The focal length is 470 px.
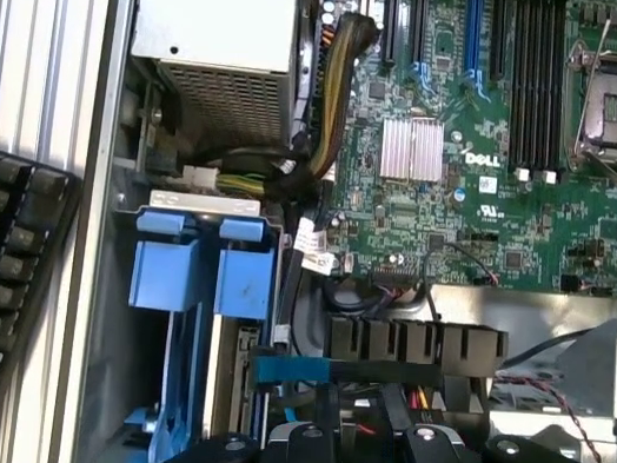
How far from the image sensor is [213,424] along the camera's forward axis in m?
0.19

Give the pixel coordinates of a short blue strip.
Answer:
[294, 370]

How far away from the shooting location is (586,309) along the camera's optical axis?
13.53 inches

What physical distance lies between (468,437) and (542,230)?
16.4 cm

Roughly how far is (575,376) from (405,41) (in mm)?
254

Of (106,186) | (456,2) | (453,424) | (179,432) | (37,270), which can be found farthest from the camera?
(456,2)

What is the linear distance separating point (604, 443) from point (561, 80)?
9.60 inches

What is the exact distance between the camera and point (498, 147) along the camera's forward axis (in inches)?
13.12

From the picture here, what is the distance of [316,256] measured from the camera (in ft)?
0.88

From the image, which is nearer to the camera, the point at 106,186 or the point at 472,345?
the point at 106,186

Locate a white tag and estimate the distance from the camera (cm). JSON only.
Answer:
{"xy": [304, 246], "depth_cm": 26.2}

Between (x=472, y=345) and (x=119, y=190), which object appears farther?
(x=472, y=345)

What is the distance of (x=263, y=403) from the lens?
192 mm

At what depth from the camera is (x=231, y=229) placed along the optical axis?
0.601 feet

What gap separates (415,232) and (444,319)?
0.07m

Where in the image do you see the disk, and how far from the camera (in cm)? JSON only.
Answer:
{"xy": [200, 272], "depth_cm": 20.2}

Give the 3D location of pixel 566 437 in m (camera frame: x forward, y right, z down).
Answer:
(0.192, 0.109, 0.087)

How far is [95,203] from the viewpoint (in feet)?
0.56

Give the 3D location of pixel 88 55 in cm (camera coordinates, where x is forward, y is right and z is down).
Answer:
(34.9, -16.6, -13.3)

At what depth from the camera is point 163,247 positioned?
0.18m
